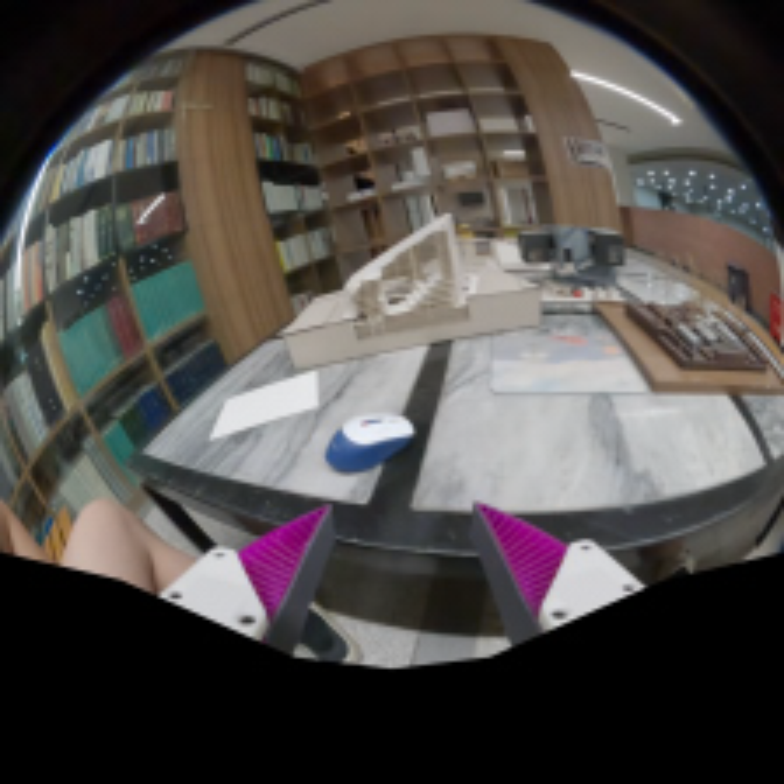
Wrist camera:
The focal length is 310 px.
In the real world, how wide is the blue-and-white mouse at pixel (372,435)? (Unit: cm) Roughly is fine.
Around 6 cm
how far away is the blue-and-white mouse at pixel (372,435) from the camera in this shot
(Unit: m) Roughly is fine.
Around 0.35 m
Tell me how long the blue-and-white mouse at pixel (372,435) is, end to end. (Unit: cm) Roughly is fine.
Around 11 cm
